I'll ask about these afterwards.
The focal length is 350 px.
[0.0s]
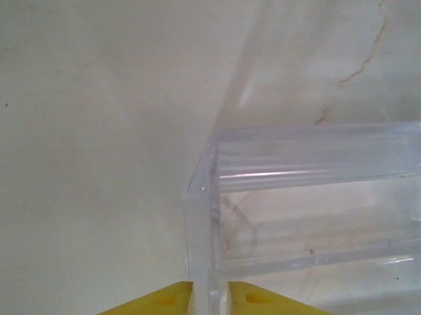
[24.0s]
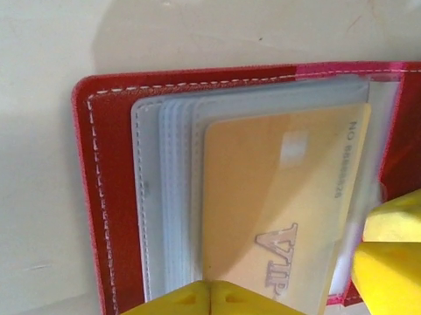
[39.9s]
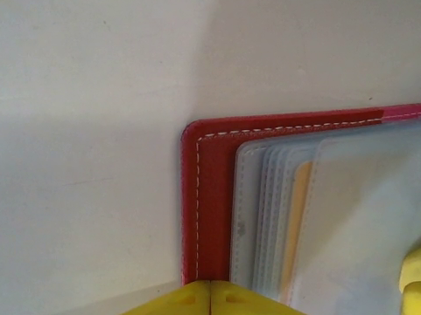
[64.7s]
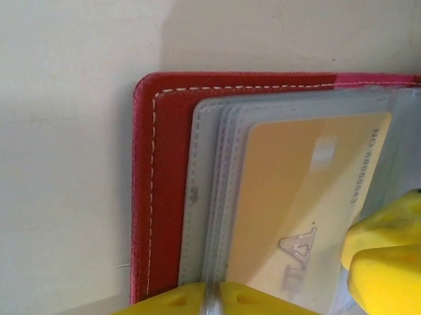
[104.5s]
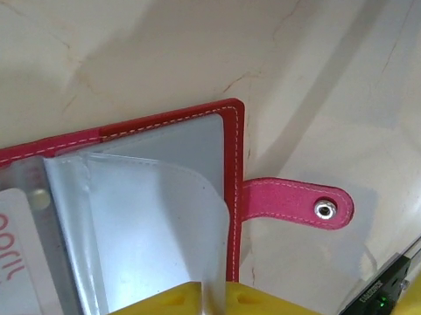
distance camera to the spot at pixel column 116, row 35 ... 0.098 meters.
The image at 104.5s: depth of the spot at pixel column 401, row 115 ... 0.265 meters.
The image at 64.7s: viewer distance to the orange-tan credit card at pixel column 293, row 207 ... 0.098 meters.
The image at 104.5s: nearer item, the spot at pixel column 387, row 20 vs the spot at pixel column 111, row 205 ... The spot at pixel column 111, row 205.
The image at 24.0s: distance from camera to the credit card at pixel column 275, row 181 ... 0.086 meters.
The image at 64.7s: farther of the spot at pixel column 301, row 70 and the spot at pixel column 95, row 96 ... The spot at pixel column 301, row 70.
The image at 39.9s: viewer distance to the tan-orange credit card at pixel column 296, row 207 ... 0.088 meters.
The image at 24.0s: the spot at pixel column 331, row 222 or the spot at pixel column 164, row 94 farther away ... The spot at pixel column 331, row 222.
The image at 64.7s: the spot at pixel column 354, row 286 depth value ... 0.106 meters.
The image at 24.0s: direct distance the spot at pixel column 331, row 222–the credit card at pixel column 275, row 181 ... 0.028 meters.
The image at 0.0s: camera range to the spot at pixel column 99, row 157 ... 0.125 meters.
